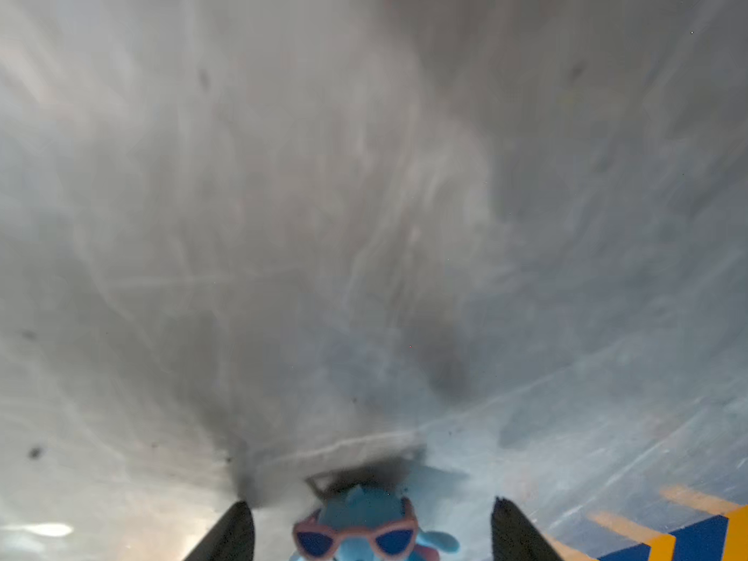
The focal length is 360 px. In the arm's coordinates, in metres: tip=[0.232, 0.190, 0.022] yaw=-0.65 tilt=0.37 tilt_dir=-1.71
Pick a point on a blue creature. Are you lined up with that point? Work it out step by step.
Blue creature: at (360, 537)
Where the gripper would land: (367, 519)
Gap right in the picture ≈ -0.002 m
Gap up in the picture ≈ 0.001 m
Picture right, in the arm's axes = (cos(yaw), sin(yaw)) = (cos(-0.65), sin(-0.65)) = (0.796, -0.605)
Picture up, in the arm's axes = (-sin(yaw), cos(yaw)) = (0.605, 0.796)
Move = gap right · picture right + gap up · picture up = -0.002 · (0.796, -0.605) + 0.001 · (0.605, 0.796) = (-0.001, 0.002) m
Goal = tip + move = (0.232, 0.190) + (-0.001, 0.002) = (0.231, 0.192) m
Length of the move = √((-0.001)² + 0.002²) = 0.002 m
Lined up (within 0.02 m)? 0.002 < 0.02, so yes
